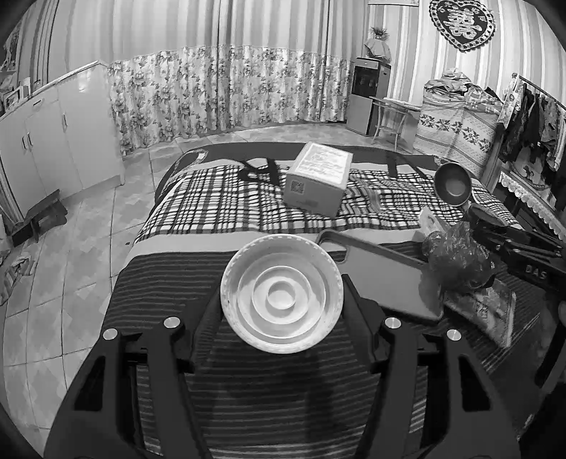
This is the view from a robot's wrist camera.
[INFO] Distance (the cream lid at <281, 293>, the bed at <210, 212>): 17 centimeters
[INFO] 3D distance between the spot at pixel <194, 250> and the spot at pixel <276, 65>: 248 centimeters
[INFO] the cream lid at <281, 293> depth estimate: 11 centimeters
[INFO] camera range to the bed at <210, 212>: 25 centimeters
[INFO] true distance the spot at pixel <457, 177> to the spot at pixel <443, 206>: 6 centimeters
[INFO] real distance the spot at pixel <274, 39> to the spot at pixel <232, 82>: 68 centimeters
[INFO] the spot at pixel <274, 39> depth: 170 centimeters
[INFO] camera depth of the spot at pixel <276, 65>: 193 centimeters
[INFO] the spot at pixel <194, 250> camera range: 21 centimeters
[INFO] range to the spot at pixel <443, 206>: 31 centimeters
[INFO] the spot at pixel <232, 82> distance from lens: 182 centimeters
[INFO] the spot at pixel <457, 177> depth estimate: 30 centimeters
